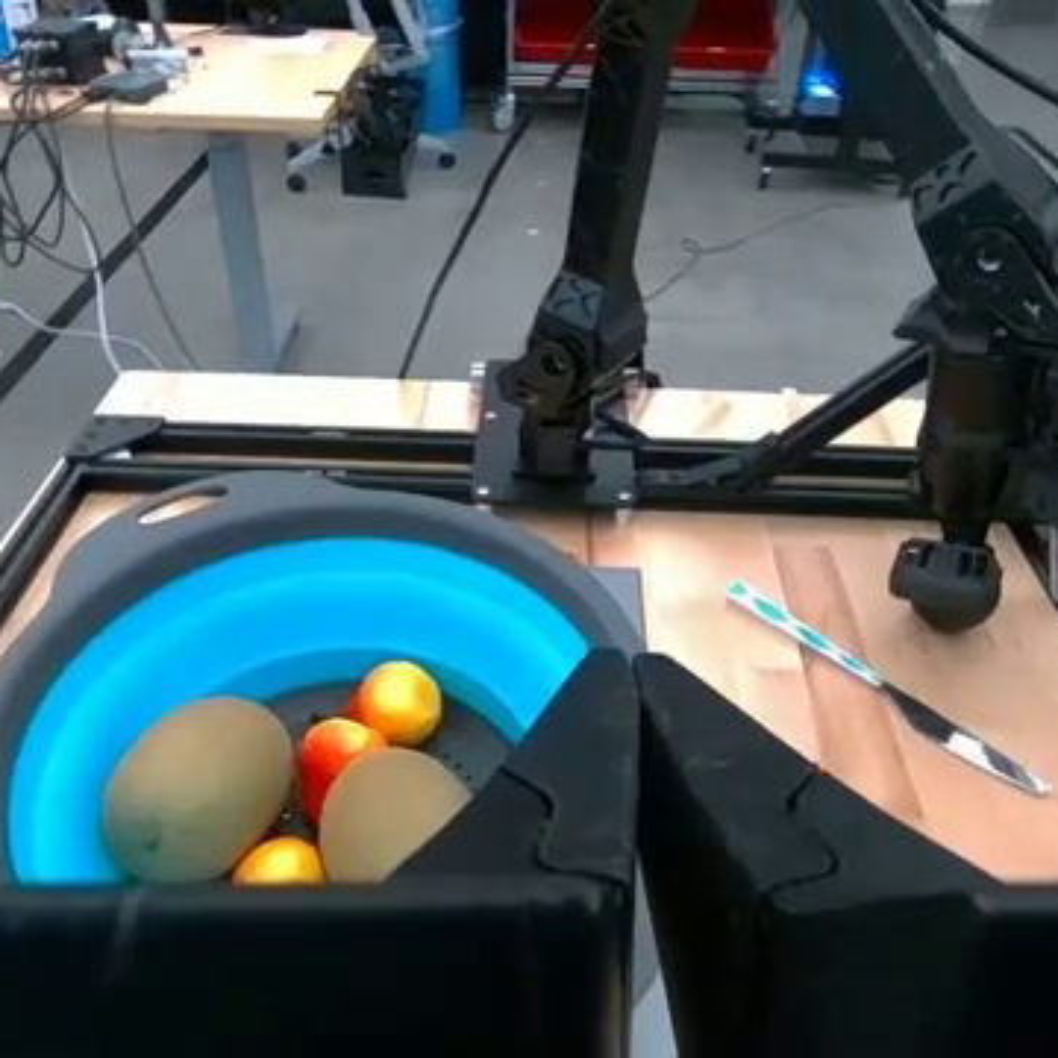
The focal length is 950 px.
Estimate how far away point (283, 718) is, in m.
0.364
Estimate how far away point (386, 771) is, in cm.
30.7
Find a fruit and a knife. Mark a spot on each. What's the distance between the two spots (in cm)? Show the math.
Fruit: at (201, 777), depth ~ 29.4 cm
Knife: at (938, 730), depth ~ 59.0 cm
Difference across the image ~ 35.4 cm
Depth difference = 59.0 - 29.4 = 29.6 cm
Distance = sqrt(difference across the image**2 + depth difference**2) = sqrt(35.4**2 + 29.6**2) = 46.1 cm
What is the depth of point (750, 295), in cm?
309.8
